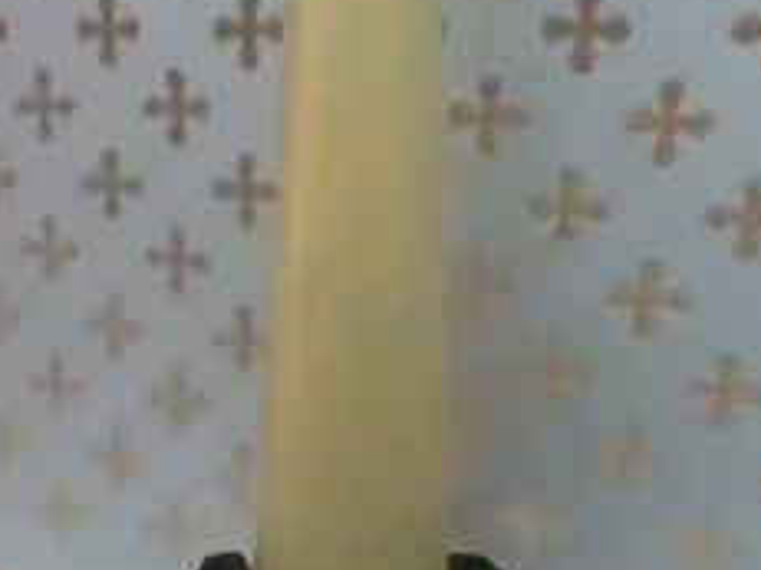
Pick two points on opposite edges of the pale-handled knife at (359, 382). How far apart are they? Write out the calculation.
Physical size ≈ 1.6 cm
Opposite edges: (268, 382), (446, 382)
Size in pixels = 446 − 268 = 178 px
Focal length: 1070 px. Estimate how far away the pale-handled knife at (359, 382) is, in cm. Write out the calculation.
Depth = focal length × physical size / size in pixels = 1070 × 1.6 / 178 = 9.6 cm
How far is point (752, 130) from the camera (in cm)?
9.2
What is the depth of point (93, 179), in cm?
11.8
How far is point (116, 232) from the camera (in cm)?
11.9
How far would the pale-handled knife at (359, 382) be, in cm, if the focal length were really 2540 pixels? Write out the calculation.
Depth = focal length × physical size / size in pixels = 2540 × 1.6 / 178 = 22.8 cm
